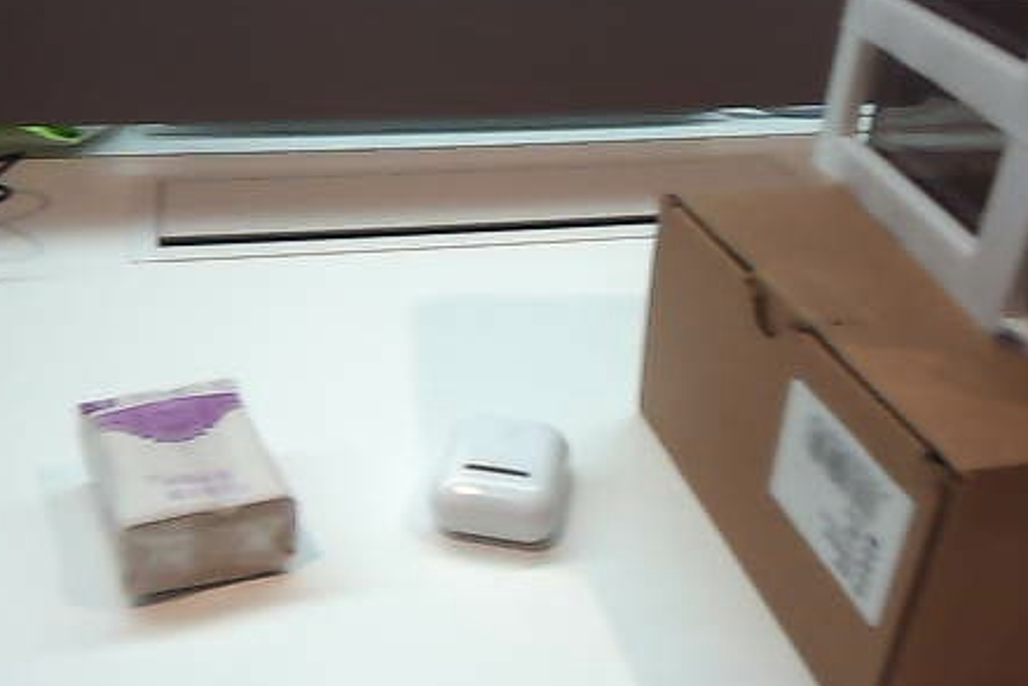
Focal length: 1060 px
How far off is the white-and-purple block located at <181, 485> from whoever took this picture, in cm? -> 31.9 cm
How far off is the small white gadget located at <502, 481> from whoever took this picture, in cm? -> 33.4 cm
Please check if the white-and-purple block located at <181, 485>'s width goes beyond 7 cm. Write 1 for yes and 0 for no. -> 0
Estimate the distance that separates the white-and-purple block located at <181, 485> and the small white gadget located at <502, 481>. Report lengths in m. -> 0.098 m
